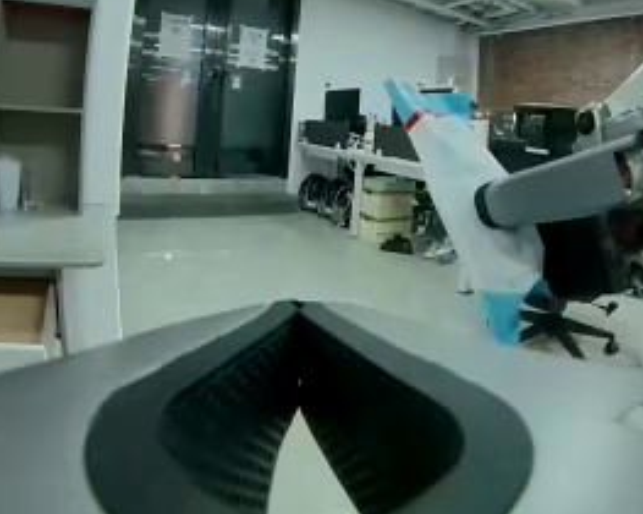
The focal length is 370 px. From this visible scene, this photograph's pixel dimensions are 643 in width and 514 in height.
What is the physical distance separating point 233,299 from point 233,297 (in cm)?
1.7

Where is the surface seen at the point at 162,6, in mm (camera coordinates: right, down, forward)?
(-1594, -2366, 2848)

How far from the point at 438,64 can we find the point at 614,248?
5.417 m

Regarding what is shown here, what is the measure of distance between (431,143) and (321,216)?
149.84 inches

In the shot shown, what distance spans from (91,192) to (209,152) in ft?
9.371

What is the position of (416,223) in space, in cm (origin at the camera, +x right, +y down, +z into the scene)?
(88.7, -28.2, 345.7)

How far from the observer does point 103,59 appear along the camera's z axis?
854 millimetres

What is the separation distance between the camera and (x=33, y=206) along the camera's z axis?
2.801 ft

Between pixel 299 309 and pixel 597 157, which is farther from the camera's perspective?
pixel 597 157

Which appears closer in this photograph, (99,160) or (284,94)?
(99,160)

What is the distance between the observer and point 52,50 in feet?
2.516

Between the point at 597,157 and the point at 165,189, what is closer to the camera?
the point at 597,157

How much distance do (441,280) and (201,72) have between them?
2954mm

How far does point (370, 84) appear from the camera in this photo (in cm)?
422.6

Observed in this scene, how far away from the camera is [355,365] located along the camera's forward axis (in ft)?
0.303

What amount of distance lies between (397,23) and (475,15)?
1.393 m

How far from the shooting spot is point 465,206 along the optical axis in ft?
0.666

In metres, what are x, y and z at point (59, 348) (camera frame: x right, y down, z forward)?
(-0.545, 0.231, 0.726)

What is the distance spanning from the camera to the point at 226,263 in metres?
2.504

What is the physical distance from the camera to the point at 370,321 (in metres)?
0.106

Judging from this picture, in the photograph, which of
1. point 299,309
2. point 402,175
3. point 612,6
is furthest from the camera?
point 612,6

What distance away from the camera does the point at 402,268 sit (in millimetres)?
2781

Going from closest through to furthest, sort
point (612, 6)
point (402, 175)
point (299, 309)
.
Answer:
point (299, 309) < point (402, 175) < point (612, 6)
